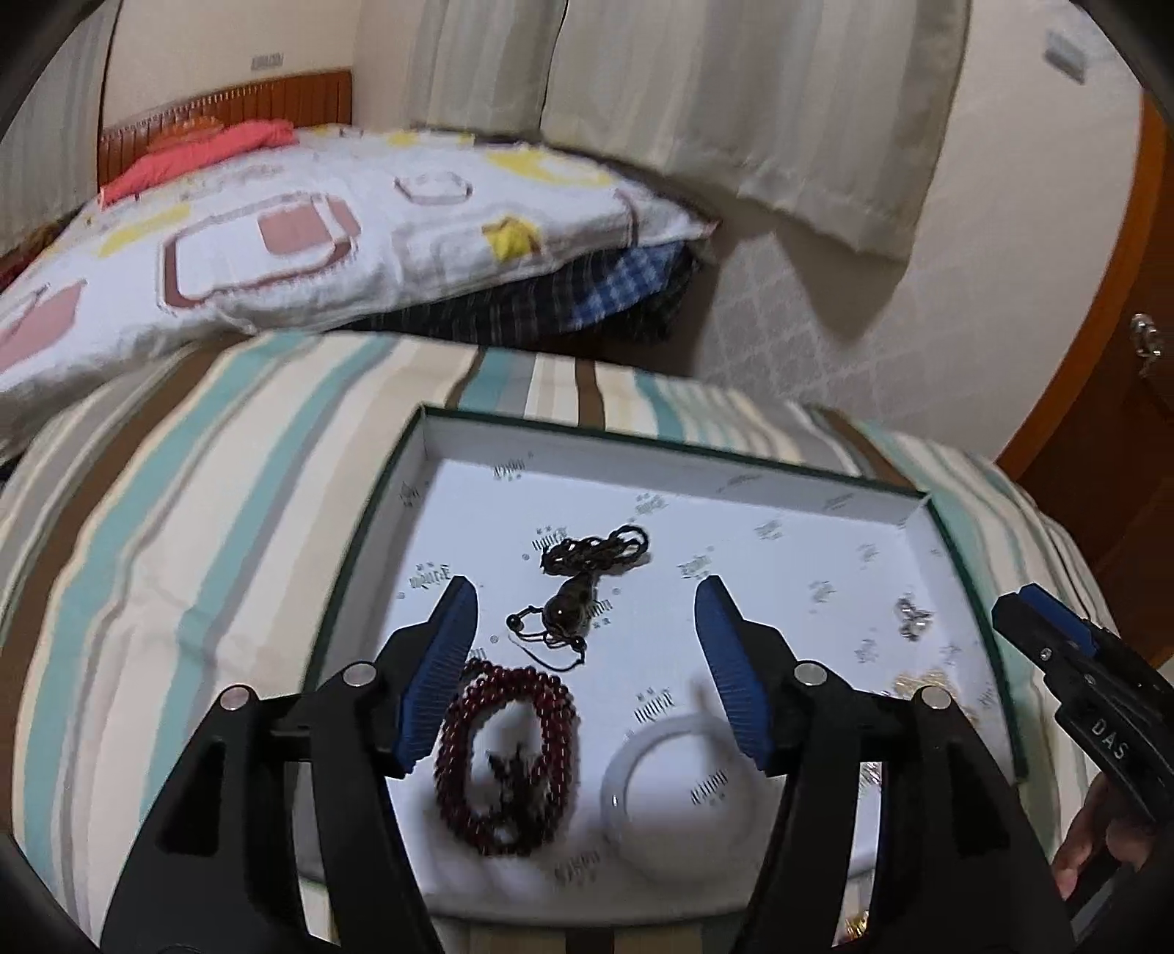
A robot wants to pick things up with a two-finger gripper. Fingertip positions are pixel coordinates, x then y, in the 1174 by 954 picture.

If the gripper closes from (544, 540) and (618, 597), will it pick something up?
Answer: Yes

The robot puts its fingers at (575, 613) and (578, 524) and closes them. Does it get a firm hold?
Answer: No

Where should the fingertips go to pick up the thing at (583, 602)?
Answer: [[536, 536], [620, 596]]

